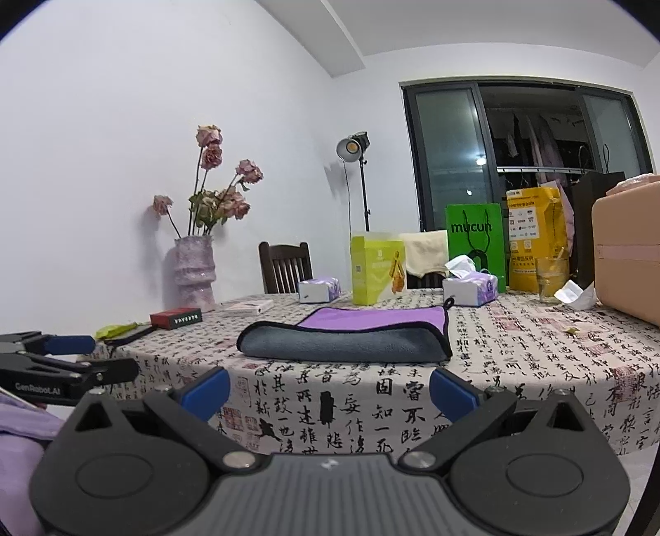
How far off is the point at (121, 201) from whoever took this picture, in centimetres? roughly 71.5 cm
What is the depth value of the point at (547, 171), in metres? roughly 2.520 m
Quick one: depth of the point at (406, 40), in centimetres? roughly 190.1 cm
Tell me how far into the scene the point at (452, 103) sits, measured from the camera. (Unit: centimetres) roughly 206.0 cm
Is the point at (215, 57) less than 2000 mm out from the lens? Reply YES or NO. YES
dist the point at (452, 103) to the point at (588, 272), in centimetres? roughly 215.5 cm
